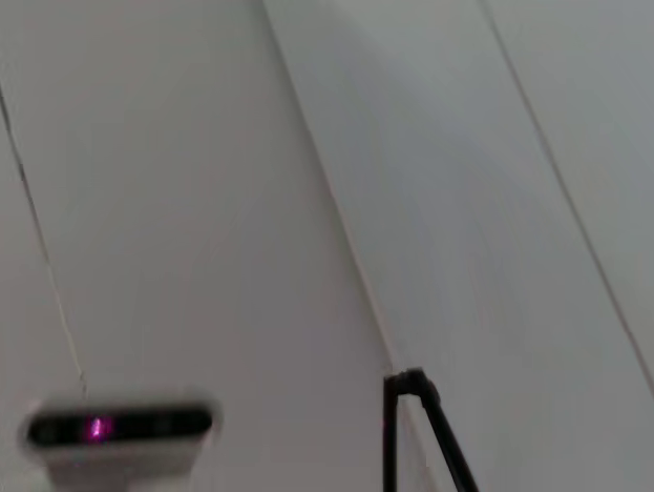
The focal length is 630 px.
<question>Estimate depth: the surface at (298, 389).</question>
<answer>74.5 cm</answer>
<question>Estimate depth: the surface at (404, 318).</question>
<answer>76.2 cm</answer>
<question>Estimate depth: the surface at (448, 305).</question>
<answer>70.1 cm</answer>
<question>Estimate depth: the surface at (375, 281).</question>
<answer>78.9 cm</answer>
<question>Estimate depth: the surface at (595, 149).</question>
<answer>53.0 cm</answer>
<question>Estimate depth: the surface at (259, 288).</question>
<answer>75.7 cm</answer>
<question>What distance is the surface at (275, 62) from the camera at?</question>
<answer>83.6 cm</answer>
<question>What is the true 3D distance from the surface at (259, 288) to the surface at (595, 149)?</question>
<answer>40.0 cm</answer>
